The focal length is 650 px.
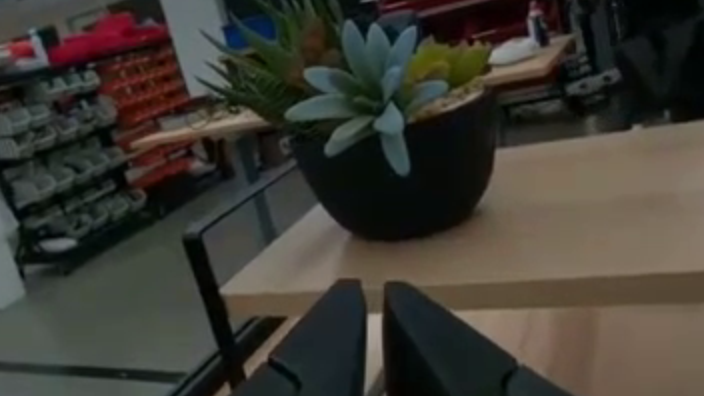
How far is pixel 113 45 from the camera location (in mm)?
4508

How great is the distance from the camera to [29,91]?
4082 mm

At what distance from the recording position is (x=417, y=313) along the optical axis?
91mm

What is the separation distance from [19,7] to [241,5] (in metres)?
1.709

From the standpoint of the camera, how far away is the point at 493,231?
28.9 cm

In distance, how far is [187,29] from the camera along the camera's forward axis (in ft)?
15.152

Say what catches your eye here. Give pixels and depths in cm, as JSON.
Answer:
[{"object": "potted plant", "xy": [379, 119], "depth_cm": 25.8}]

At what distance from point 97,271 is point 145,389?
1490 mm

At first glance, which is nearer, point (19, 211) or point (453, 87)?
point (453, 87)

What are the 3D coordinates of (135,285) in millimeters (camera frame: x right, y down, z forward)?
(-1101, 441, 3228)

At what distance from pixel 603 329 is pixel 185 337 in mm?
2326

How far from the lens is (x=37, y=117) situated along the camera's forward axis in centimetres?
401.7

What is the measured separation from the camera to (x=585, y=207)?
28.8 cm

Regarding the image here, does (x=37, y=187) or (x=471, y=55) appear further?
(x=37, y=187)

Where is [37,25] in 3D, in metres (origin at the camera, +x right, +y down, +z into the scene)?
(-2.337, -1.282, 4.694)

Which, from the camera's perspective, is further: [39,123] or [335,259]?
[39,123]

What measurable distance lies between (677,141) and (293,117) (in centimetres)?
20.7

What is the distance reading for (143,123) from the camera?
4657 millimetres
